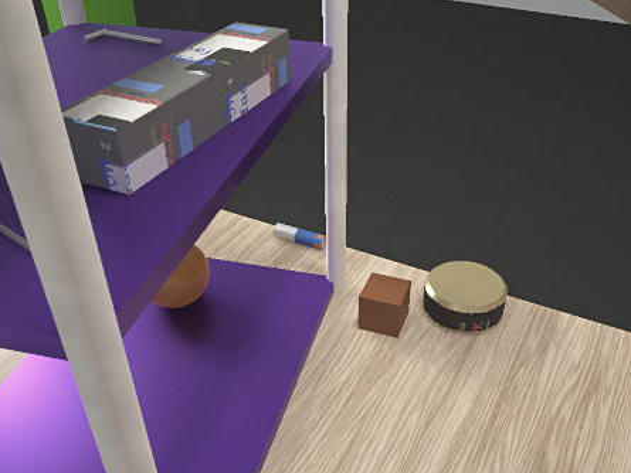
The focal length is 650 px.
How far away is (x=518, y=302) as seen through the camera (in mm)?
689

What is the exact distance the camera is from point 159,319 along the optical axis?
2.170 ft

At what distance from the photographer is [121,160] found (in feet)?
1.133

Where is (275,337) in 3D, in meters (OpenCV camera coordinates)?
(-0.038, 0.100, 0.634)

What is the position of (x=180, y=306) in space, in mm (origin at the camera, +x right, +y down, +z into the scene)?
(-136, 72, 664)

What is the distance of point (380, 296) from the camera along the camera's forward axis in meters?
0.636

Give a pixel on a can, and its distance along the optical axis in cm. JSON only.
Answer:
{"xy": [464, 296], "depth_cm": 64.5}

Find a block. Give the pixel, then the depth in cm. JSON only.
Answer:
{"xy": [384, 305], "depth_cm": 63.0}

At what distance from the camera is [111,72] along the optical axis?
51.4 cm

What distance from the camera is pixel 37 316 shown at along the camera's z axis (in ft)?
0.904

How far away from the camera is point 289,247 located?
785mm

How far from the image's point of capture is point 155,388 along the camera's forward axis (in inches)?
22.97
